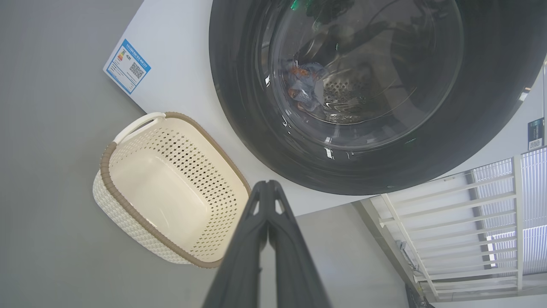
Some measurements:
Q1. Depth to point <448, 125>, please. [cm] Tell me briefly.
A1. Estimated at 31.8 cm.

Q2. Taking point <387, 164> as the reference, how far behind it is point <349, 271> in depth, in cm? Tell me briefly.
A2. Estimated 62.8 cm.

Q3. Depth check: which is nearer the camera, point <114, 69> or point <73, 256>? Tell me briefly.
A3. That would be point <73, 256>.

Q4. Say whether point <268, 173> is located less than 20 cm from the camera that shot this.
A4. No.

